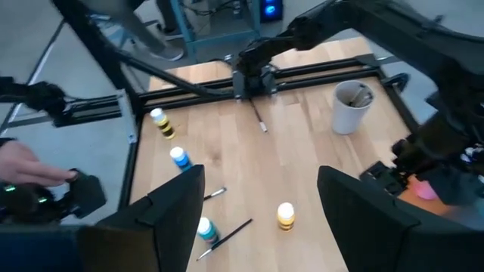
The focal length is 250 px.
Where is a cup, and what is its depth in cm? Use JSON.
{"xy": [353, 97], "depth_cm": 58.3}
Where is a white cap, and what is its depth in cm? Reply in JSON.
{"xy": [286, 208], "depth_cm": 44.4}
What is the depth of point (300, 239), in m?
0.50
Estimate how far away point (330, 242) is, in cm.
49.2
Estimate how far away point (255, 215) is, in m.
0.54
